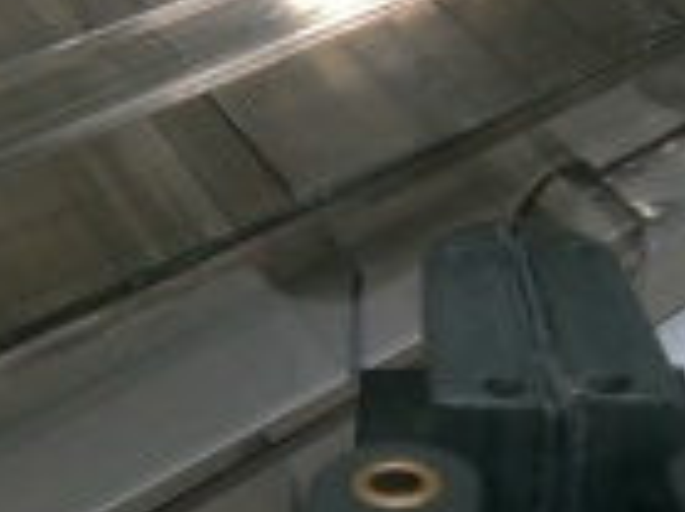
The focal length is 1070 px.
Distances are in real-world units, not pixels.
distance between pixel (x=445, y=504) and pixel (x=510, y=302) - 3 cm.
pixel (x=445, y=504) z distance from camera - 7 cm.
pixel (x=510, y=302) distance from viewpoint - 9 cm.
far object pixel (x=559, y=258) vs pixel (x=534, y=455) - Pixel (x=559, y=258).
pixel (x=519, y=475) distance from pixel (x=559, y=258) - 3 cm.
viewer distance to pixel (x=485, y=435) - 8 cm.
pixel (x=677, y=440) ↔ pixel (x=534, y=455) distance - 1 cm.
